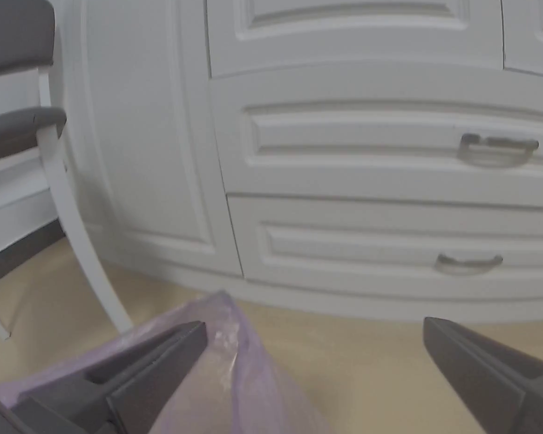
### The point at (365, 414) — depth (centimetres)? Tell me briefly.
The point at (365, 414) has a depth from the camera of 27.7 centimetres.

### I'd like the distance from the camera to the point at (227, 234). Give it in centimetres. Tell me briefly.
From the viewpoint of this photo, the point at (227, 234) is 44.6 centimetres away.

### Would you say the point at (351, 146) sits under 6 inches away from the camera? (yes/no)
no

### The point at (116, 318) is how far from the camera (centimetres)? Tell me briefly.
The distance between the lens and the point at (116, 318) is 33.2 centimetres.

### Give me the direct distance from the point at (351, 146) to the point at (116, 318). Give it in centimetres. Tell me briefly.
Straight-line distance, the point at (351, 146) to the point at (116, 318): 42.7 centimetres.

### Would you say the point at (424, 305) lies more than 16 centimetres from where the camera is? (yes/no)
yes

